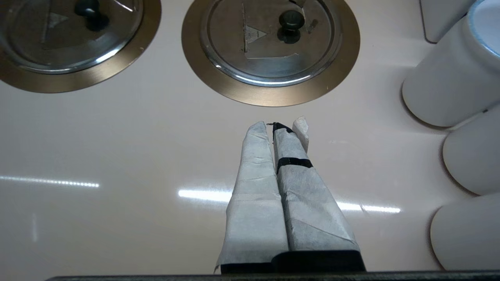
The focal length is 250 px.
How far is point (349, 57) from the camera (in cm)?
39.5
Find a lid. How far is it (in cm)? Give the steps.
Position in the image: (271, 38)
Endpoints: (201, 43), (340, 43)
Span in the image = 340 − 201 = 139 px
True span ≈ 22.1 cm
Depth = focal length × true span / span in the image = 250 × 22.1 / 139 = 39.7 cm
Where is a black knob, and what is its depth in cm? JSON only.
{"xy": [84, 12], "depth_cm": 39.0}
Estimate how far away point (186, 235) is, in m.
0.297
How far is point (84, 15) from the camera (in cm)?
39.2
